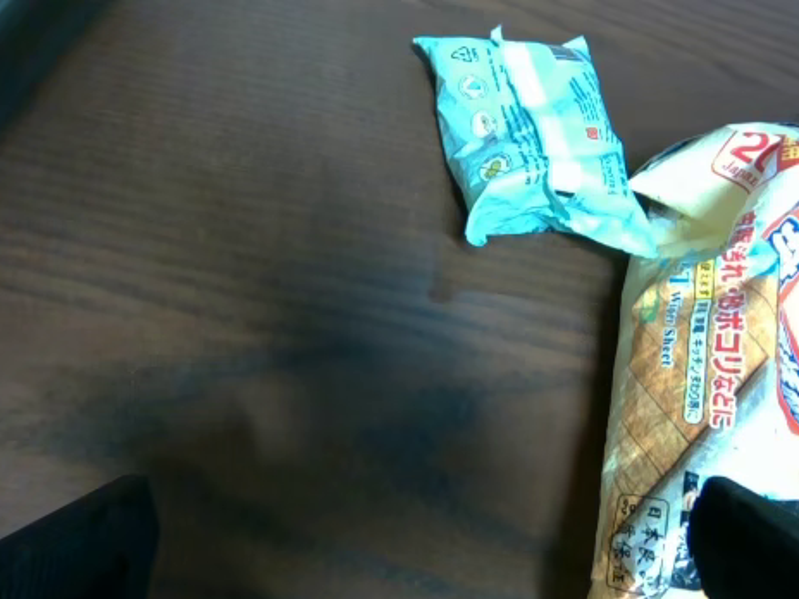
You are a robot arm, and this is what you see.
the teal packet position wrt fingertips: 4.3 centimeters right, 4.0 centimeters up and 15.6 centimeters forward
